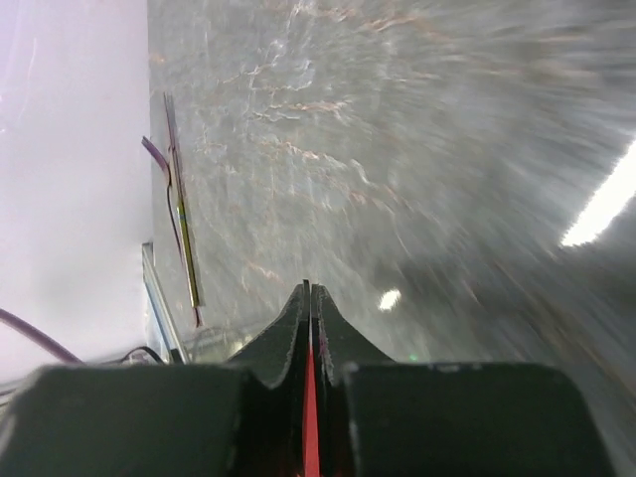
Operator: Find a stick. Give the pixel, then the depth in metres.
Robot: <182, 209>, 0.401 metres
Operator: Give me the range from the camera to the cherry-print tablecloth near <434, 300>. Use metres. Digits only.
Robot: Can't see any cherry-print tablecloth
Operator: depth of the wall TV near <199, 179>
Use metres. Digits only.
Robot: No wall TV visible
